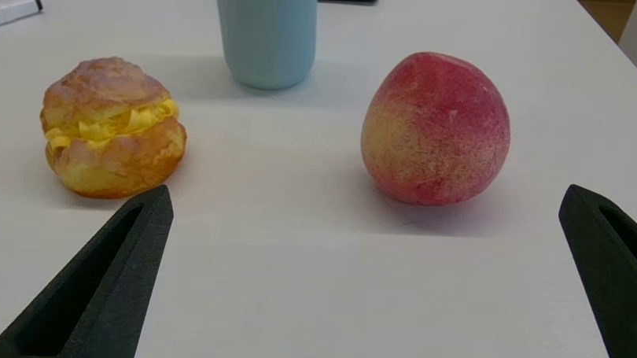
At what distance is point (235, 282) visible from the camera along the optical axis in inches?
10.30

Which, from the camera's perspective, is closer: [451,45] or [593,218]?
[593,218]

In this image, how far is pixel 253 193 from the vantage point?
0.31 m

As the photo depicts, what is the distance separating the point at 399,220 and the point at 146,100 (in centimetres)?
16.3

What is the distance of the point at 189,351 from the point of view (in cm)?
23.1

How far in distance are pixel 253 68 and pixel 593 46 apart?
331mm

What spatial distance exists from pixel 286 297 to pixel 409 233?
0.275 ft

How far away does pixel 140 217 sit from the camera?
0.11 metres

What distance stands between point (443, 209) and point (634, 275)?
0.21m

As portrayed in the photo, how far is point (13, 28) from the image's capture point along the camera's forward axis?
0.48m

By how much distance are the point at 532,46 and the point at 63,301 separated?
0.49 metres

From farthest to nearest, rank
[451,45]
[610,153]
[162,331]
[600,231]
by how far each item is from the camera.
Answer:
[451,45]
[610,153]
[162,331]
[600,231]

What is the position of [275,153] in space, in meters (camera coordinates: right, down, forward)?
(-0.029, -0.017, 0.346)

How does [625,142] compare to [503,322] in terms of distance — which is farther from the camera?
[625,142]

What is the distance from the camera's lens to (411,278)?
26.9 centimetres

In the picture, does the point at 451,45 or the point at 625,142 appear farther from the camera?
the point at 451,45

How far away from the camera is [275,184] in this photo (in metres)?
0.32

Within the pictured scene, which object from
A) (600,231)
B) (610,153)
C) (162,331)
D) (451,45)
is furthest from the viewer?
(451,45)

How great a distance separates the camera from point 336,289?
0.26 meters

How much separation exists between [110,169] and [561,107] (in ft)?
1.11

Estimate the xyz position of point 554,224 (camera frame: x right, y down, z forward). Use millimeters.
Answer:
(142, 28, 305)

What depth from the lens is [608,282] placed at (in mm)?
106

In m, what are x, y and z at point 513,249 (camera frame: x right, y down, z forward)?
(0.112, 0.041, 0.288)
